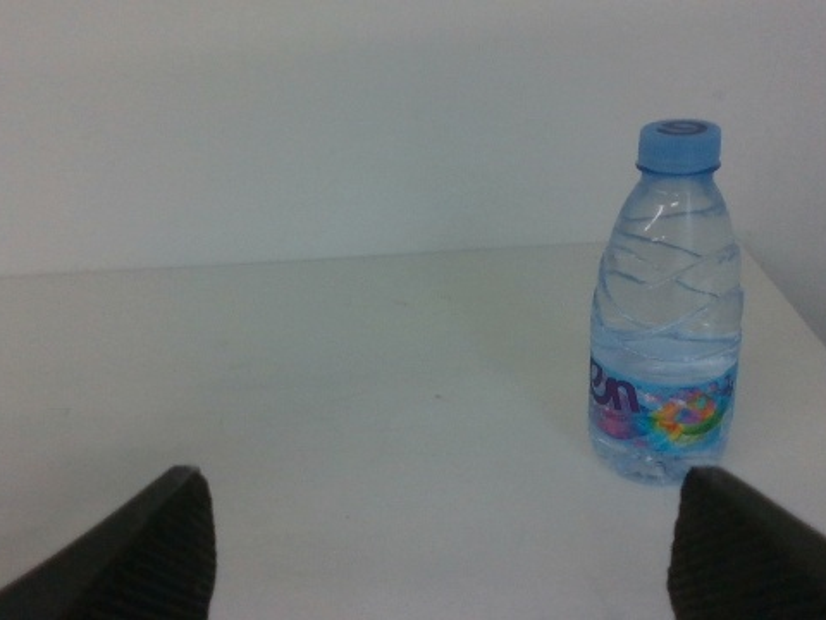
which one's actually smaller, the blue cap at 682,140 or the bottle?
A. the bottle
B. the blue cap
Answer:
B
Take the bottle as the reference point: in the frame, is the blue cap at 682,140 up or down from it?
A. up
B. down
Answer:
A
